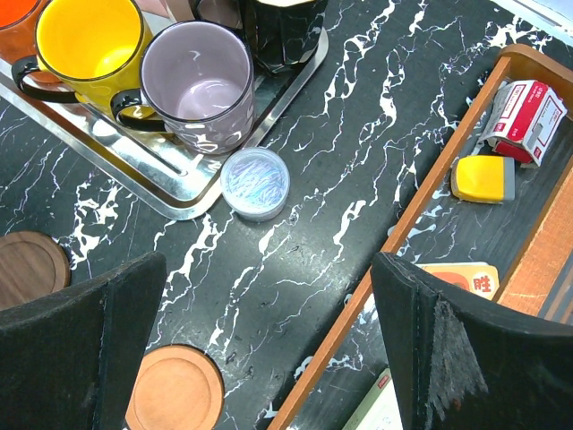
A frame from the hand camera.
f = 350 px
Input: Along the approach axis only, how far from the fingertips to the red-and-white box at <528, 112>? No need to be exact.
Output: 0.20 meters
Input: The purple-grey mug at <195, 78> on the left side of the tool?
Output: yep
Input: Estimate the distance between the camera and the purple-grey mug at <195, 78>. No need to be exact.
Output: 0.34 meters
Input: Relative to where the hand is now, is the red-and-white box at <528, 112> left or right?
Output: right
